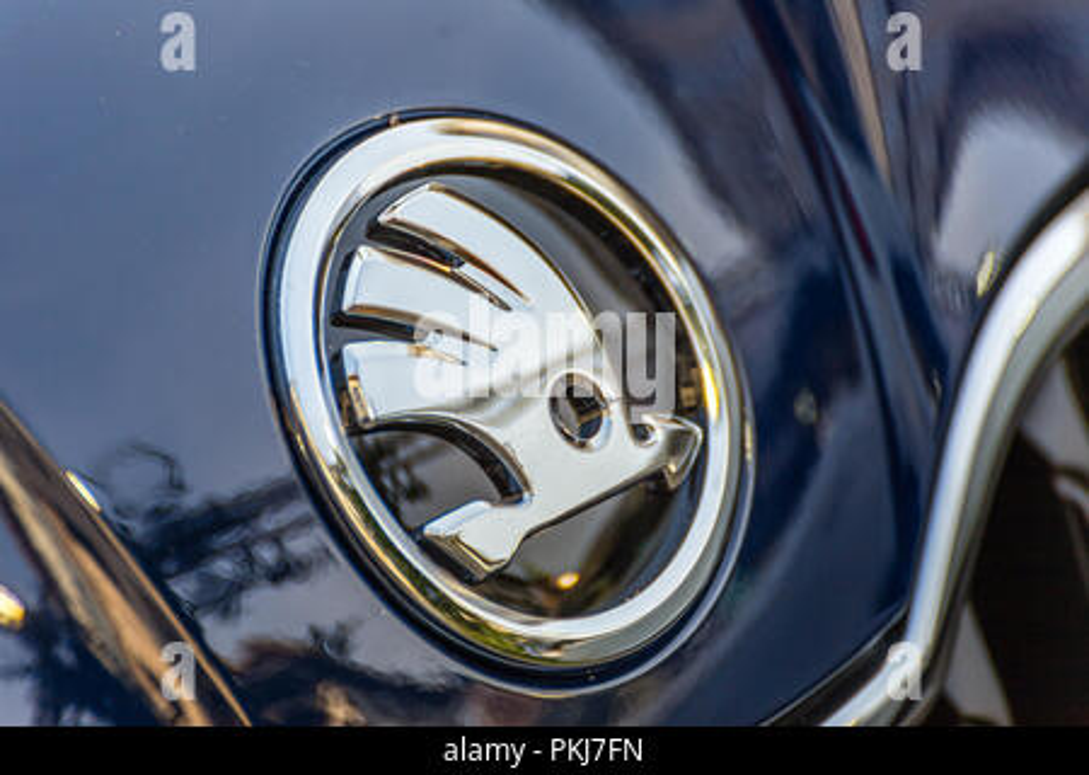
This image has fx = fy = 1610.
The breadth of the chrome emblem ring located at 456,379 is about 84 millimeters.
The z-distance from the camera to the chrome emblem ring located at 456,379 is 230 millimeters.
